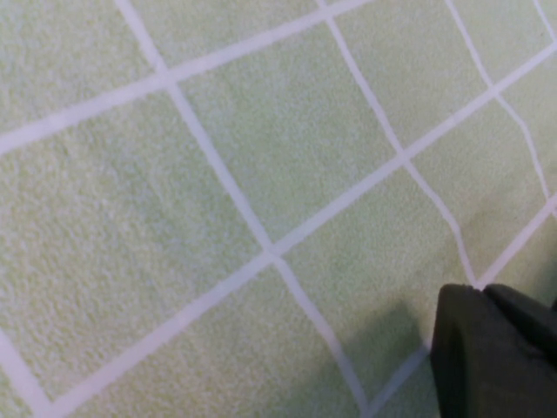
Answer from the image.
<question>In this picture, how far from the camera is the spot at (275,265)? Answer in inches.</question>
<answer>4.1 inches</answer>
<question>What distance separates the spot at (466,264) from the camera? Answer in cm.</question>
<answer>13.4 centimeters</answer>
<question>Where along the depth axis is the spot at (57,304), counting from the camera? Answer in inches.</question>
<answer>3.2 inches</answer>
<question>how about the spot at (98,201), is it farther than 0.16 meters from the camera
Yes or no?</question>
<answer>no</answer>
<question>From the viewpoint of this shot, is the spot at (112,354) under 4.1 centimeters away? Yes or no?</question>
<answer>no</answer>
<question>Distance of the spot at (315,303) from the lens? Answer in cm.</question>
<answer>10.7 centimeters</answer>
